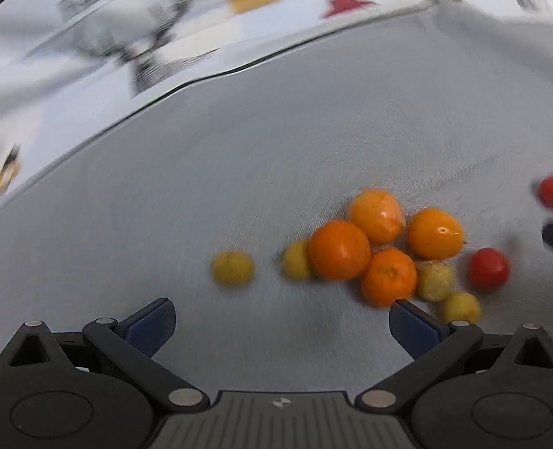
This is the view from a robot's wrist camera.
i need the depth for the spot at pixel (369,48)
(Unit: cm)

around 31.2 cm

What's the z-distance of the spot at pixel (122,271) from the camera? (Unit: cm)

around 25.4 cm

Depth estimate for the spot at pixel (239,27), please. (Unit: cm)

around 35.6 cm

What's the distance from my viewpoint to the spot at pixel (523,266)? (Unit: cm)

around 20.7 cm

